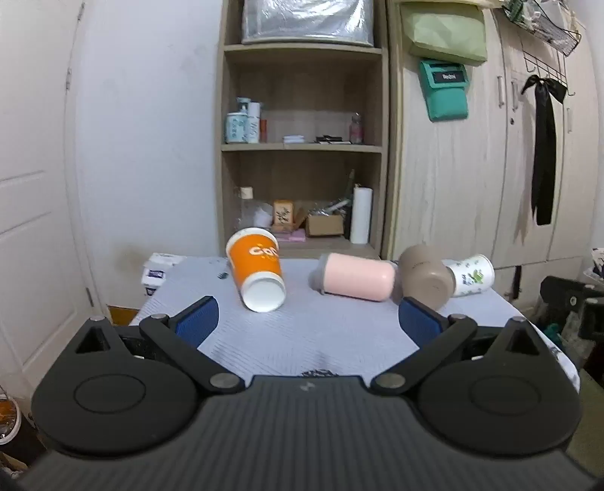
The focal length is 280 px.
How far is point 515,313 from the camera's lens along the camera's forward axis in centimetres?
34.4

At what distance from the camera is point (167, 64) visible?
0.927m

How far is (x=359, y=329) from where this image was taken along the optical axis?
1.123 ft

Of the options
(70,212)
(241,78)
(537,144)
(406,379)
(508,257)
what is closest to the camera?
(406,379)

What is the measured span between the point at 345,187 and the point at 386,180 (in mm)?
280

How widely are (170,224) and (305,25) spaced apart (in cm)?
94.8

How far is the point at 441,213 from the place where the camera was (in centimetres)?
74.6

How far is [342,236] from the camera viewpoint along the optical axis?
0.953 metres

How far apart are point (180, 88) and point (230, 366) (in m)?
1.102

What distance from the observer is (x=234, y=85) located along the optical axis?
818 mm

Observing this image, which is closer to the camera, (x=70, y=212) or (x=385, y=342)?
(x=385, y=342)

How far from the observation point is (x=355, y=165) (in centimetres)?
101.6

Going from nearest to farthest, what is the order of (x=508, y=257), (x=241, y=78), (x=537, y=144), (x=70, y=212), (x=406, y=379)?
(x=406, y=379) → (x=537, y=144) → (x=508, y=257) → (x=241, y=78) → (x=70, y=212)

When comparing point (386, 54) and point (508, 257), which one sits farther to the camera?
point (508, 257)

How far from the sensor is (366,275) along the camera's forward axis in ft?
1.295

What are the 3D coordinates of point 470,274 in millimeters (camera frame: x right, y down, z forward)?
(264, 66, 390)

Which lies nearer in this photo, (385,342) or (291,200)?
(385,342)

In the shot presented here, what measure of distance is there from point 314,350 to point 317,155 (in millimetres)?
819

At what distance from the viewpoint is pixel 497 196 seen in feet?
2.401

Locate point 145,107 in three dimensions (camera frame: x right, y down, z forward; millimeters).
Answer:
(-683, -535, 977)

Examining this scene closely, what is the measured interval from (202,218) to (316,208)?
479 millimetres

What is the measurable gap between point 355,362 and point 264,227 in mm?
741

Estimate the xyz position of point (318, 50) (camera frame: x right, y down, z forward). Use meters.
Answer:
(0.038, -0.519, 0.684)
